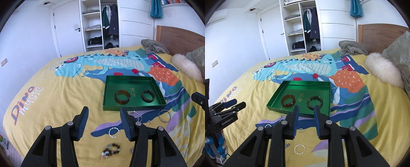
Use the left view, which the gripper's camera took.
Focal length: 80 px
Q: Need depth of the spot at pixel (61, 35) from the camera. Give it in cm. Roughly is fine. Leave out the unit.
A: 169
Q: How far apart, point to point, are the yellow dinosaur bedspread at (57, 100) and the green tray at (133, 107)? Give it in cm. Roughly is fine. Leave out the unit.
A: 39
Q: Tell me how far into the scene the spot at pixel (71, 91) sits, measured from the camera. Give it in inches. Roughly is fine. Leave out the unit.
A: 17
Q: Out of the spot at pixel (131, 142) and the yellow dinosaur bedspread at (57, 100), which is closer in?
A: spot at pixel (131, 142)
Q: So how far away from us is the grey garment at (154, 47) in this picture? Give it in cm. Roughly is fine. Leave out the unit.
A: 65
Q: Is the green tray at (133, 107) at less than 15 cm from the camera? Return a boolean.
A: false
